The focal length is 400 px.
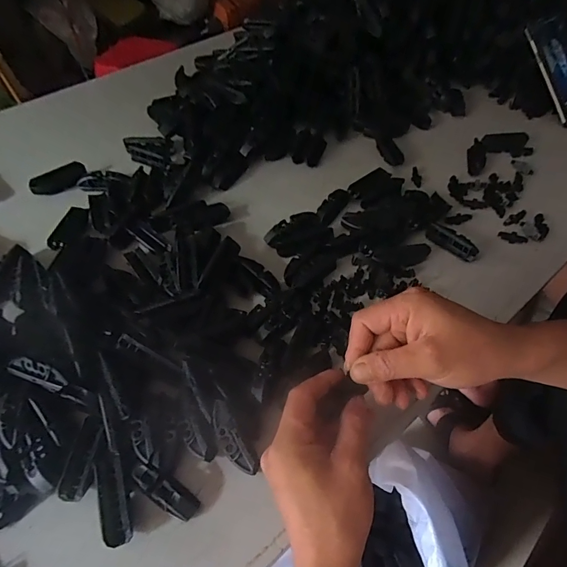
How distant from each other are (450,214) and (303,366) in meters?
0.29

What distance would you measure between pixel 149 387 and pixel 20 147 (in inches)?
18.71

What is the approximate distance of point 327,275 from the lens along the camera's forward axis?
0.46 m

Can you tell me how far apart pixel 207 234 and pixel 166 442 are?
270 mm

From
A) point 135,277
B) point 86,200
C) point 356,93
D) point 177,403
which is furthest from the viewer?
point 356,93

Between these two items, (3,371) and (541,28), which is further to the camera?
(541,28)

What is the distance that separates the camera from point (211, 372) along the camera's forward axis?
1.236 feet

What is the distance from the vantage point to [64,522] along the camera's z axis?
329mm

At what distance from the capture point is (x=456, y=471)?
2.360ft

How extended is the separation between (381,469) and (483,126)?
553 millimetres

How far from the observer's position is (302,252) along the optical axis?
480 millimetres

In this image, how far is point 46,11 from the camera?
1583 millimetres

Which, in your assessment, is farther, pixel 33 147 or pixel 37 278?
pixel 33 147

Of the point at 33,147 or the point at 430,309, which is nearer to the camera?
the point at 430,309

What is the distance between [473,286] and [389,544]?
453 mm

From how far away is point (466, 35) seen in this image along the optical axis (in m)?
0.65

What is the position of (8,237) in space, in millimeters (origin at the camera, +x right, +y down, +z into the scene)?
(-332, -48, 556)

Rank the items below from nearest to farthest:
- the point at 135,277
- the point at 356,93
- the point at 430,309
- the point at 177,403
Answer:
the point at 430,309 < the point at 177,403 < the point at 135,277 < the point at 356,93

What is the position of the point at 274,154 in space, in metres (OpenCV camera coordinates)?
(-0.006, -0.180, 0.612)

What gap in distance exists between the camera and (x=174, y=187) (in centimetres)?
55.9

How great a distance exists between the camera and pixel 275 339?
0.40 m

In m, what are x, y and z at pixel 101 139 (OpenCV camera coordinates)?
(-0.261, -0.204, 0.668)

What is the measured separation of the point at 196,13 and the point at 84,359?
5.745 feet
